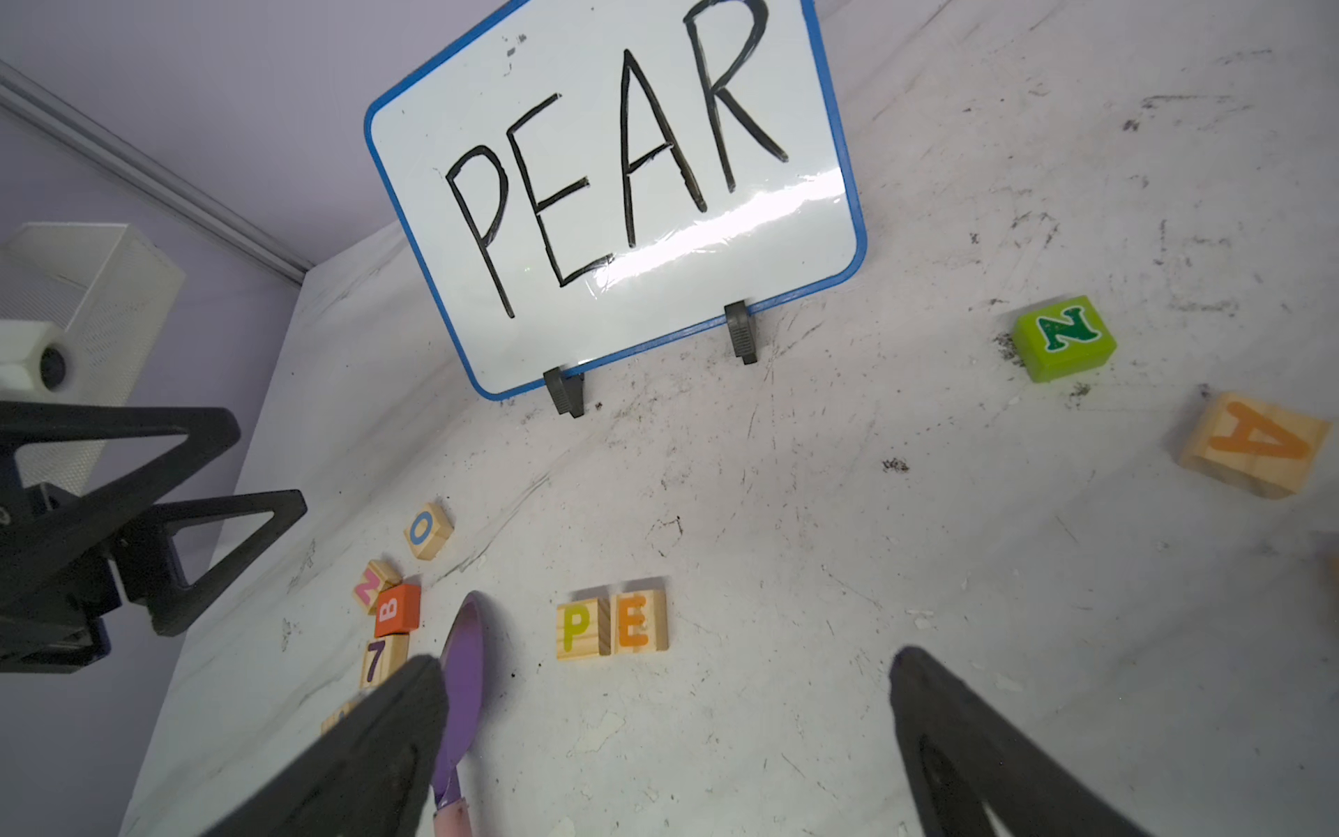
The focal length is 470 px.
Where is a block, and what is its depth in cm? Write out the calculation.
Pixel: (1062, 335)
Edges: (1053, 305), (1074, 373)
Apparent size = √((1074 − 1053)² + (373 − 305)²) = 71 px
Real size ≈ 3.2 cm
Distance = focal length × real size / apparent size = 470 × 3.2 / 71 = 21.2 cm
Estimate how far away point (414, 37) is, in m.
0.480
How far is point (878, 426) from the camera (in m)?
0.263
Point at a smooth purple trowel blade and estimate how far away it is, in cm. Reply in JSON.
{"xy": [462, 655], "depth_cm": 30.1}
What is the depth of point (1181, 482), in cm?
19.9
